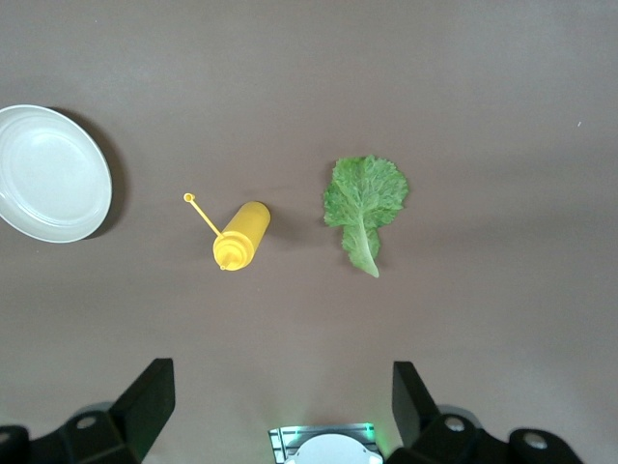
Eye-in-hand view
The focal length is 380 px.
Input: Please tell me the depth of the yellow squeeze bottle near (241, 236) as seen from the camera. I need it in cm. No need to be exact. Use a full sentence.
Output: The distance between the lens and the yellow squeeze bottle near (241, 236) is 43 cm.
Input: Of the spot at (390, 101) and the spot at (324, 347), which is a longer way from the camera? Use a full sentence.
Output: Depth comparison of the spot at (390, 101) and the spot at (324, 347): the farther is the spot at (324, 347).
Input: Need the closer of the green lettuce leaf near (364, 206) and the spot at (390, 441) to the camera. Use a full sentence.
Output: Depth-wise, of the green lettuce leaf near (364, 206) and the spot at (390, 441), the nearer is the green lettuce leaf near (364, 206).
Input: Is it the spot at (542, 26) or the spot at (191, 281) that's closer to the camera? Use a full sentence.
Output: Of the spot at (542, 26) and the spot at (191, 281), the lower depth value goes to the spot at (542, 26).
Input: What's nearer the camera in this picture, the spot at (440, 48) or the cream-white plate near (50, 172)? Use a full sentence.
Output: Measured from the camera, the closer of the spot at (440, 48) and the cream-white plate near (50, 172) is the spot at (440, 48).
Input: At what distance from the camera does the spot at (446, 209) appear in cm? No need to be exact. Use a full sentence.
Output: The spot at (446, 209) has a depth from the camera of 54 cm.
